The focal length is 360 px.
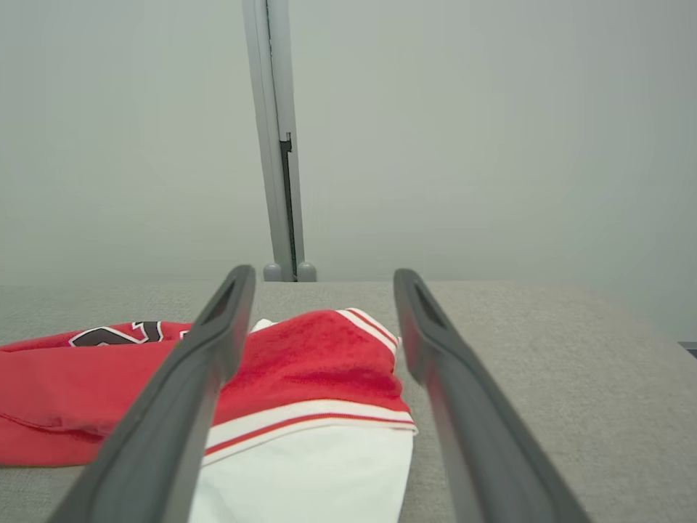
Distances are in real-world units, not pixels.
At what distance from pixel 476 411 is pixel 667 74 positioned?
75.6 centimetres

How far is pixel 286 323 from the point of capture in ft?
0.810

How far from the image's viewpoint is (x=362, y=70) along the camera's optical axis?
57.2 centimetres

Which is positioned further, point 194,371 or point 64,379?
point 64,379

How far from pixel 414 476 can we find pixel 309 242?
1.766 feet

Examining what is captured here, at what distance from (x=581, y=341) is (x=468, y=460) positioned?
335mm

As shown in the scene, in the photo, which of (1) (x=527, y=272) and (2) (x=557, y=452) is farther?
(1) (x=527, y=272)

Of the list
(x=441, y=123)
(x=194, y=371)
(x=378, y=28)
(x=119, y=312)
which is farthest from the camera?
(x=441, y=123)

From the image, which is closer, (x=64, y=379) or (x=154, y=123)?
(x=64, y=379)

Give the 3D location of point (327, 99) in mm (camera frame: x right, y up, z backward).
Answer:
(-37, 273, -593)

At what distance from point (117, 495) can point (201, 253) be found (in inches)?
28.73

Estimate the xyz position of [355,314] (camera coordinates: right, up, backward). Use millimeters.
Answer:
(5, -39, -265)

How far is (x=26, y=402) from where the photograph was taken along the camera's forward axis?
0.743 feet

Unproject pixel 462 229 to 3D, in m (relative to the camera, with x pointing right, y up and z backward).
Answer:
(0.215, 0.061, -0.689)

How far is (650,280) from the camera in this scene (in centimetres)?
72.2

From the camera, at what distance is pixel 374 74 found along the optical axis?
0.574 meters

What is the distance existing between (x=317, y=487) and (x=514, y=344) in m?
0.225

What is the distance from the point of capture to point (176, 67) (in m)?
0.572

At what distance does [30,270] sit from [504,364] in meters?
0.971

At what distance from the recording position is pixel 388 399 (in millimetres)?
237

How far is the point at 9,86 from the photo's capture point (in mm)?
583

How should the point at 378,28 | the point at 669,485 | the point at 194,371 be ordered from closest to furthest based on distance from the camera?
the point at 194,371 < the point at 669,485 < the point at 378,28

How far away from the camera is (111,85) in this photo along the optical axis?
1.918 feet
